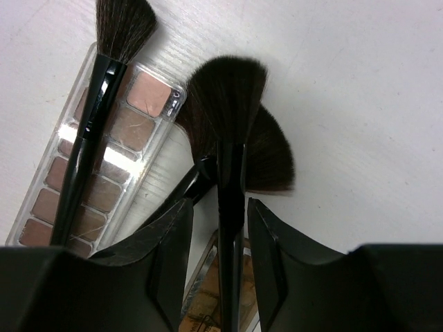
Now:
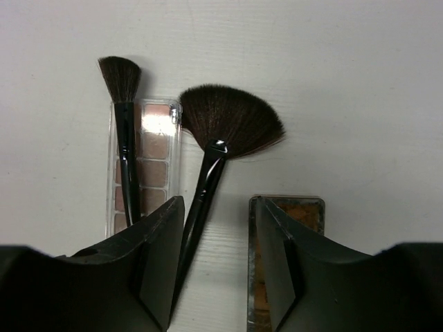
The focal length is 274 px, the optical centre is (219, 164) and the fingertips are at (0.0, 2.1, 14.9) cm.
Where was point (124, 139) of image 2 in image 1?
[96, 109]
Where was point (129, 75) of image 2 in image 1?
[139, 29]
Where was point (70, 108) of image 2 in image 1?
[22, 15]
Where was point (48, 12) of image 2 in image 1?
out of view
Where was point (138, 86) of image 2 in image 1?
[143, 46]
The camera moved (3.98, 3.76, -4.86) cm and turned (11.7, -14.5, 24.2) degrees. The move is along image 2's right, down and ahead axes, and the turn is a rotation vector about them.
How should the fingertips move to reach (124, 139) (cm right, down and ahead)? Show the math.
Match in image 1: (96, 109)
Lens distortion: small
Corrected for the turn = (96, 109) rotated by (-11.7, 14.5, -24.2) degrees = (172, 203)
Disparity in y = 203 - 139 = 64 px
Pixels from centre = 203 - 164 = 39 px
Depth = (focal length * move down - pixels from centre * move ahead) / disparity = (274 * 3.76 - 39 * (-4.86)) / 64 = (1030.24 - (-189.54)) / 64 = 1219.78 / 64 = 19.1 cm
Right of the camera = (x - centre x) * depth / focal length = (124 - 219) * 19.1 / 274 = -6.6 cm
Down from the camera = (y - centre y) * depth / focal length = (139 - 164) * 19.1 / 274 = -1.7 cm
Offset = (right, down, depth) - fingertips = (-6.6, -1.7, 19.1) - (0.0, 2.1, 14.9) = (-6.6, -3.8, 4.2) cm
Between the fingers? no
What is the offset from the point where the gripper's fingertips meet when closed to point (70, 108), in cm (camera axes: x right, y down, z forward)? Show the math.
Match in image 1: (22, 15)
Lens distortion: small
Corrected for the turn = (22, 15) rotated by (-11.7, 14.5, -24.2) degrees = (95, 156)
Disparity in y = 156 - 108 = 48 px
Pixels from centre = 156 - 164 = -8 px
Depth = (focal length * move down - pixels from centre * move ahead) / disparity = (274 * 3.76 - (-8) * (-4.86)) / 48 = (1030.24 - 38.88) / 48 = 991.36 / 48 = 20.7 cm
Right of the camera = (x - centre x) * depth / focal length = (70 - 219) * 20.7 / 274 = -11.3 cm
Down from the camera = (y - centre y) * depth / focal length = (108 - 164) * 20.7 / 274 = -4.2 cm
Offset = (right, down, depth) - fingertips = (-11.3, -4.2, 20.7) - (0.0, 2.1, 14.9) = (-11.3, -6.3, 5.8) cm
Between the fingers? no
